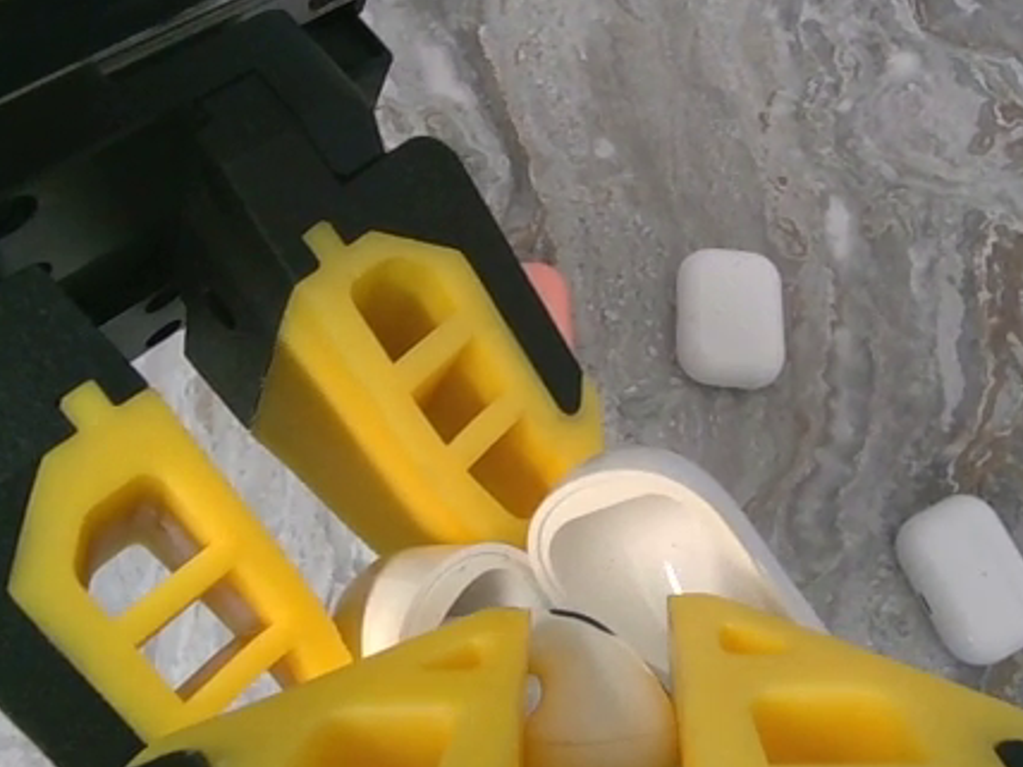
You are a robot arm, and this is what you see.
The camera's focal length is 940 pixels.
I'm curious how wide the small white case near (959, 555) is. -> 0.041 meters.
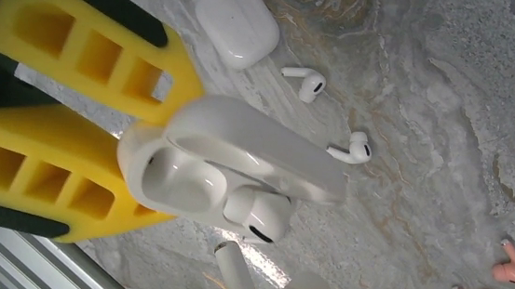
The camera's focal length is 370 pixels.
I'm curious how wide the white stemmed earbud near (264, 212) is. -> 0.014 meters.
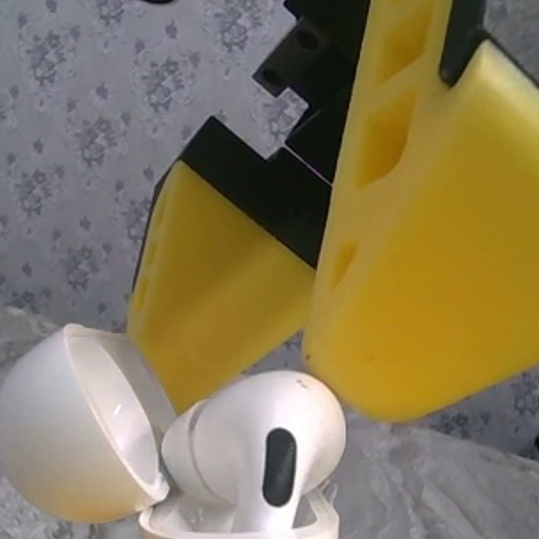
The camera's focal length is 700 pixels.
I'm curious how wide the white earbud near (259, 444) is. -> 0.015 meters.
